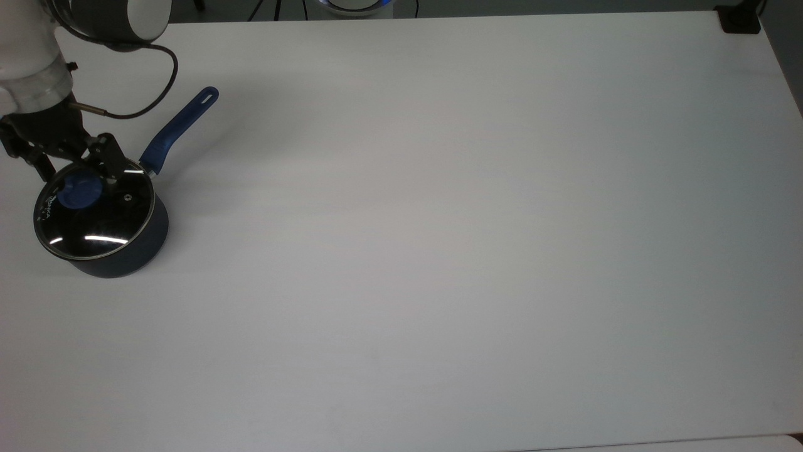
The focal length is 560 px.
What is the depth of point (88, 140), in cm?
69.5
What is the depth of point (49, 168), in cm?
76.8
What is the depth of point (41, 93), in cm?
60.6
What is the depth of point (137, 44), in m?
0.598
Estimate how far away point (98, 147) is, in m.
0.687
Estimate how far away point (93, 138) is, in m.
0.697
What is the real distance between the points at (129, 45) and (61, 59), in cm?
9.0
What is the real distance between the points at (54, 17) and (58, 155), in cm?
18.4
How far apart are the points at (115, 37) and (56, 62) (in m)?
0.088
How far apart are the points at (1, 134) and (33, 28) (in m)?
0.208
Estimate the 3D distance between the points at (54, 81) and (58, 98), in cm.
2.1
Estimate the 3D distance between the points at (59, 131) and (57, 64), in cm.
8.7
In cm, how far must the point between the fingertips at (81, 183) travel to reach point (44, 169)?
4.6
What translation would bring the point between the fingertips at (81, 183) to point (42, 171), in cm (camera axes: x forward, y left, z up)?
-2.4, 3.9, 1.5
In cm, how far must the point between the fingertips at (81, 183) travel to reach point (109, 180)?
6.3
